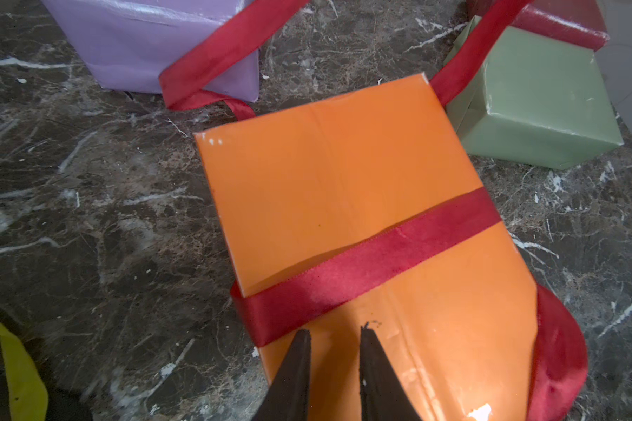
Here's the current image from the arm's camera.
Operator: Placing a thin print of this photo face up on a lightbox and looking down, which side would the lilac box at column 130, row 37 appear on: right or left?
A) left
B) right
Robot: A
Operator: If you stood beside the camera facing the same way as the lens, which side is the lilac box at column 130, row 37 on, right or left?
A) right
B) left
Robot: B
